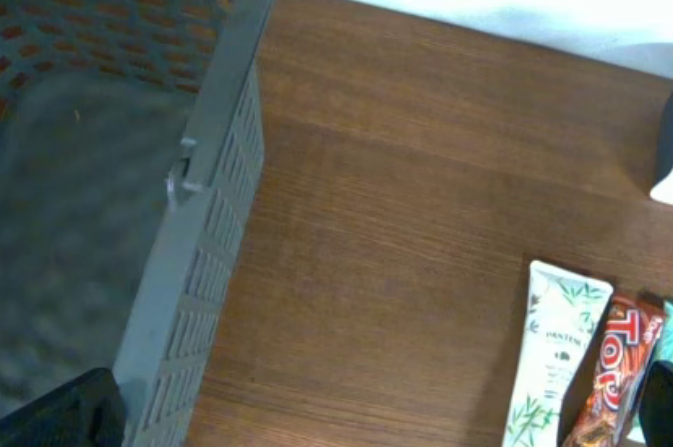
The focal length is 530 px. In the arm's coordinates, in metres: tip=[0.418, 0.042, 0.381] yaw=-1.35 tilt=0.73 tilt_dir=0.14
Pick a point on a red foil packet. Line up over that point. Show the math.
Red foil packet: pixel (634, 321)
Where the gripper would land: (353, 363)
Error right in the image ≈ 0.252 m
Error up in the image ≈ 0.040 m
Image right, in the arm's axes = (cos(yaw), sin(yaw)) = (cos(-1.35), sin(-1.35)) = (0.219, -0.976)
Image up, in the arm's axes = (-sin(yaw), cos(yaw)) = (0.976, 0.219)
Move = error right × image right + error up × image up = 0.252 × (0.219, -0.976) + 0.040 × (0.976, 0.219) = (0.094, -0.237) m
Target = tip + move = (0.418, 0.042) + (0.094, -0.237) = (0.512, -0.195) m
Length of the move = √(0.094² + (-0.237)²) = 0.255 m
Lined up before the move (within 0.02 m)? 0.255 ≥ 0.02, so no
